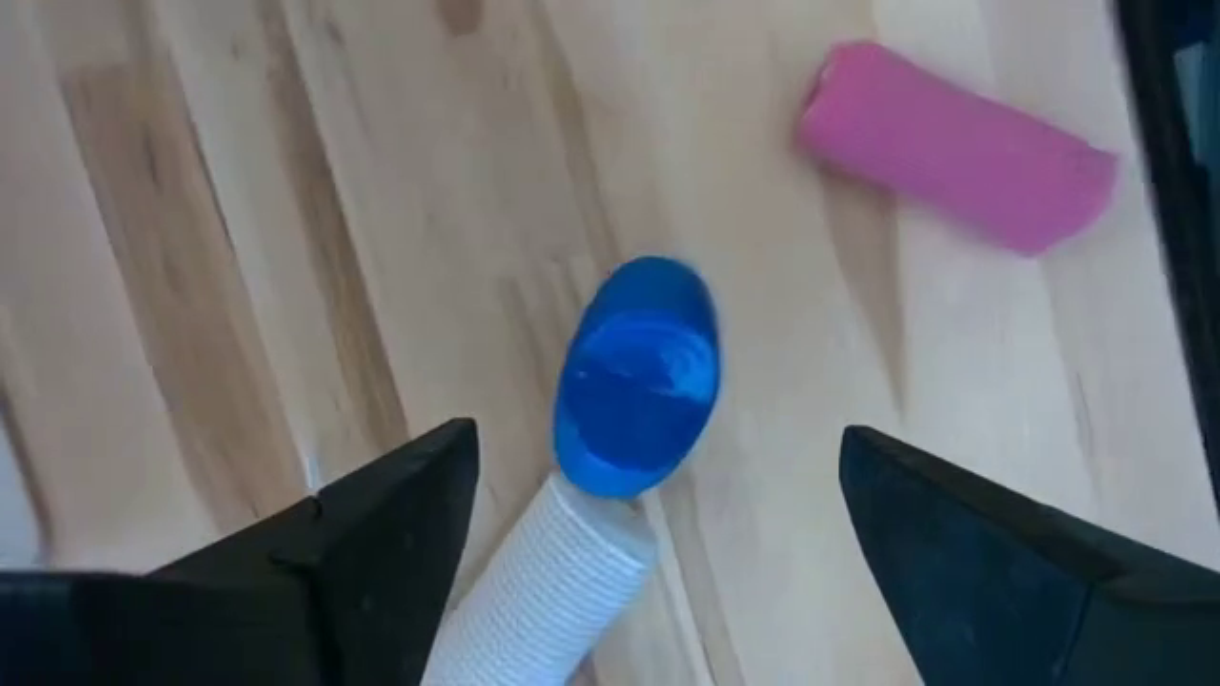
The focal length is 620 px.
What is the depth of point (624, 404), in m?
0.155
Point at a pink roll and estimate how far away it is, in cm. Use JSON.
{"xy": [946, 145], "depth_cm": 21.7}
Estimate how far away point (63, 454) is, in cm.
23.6
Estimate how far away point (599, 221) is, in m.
0.242
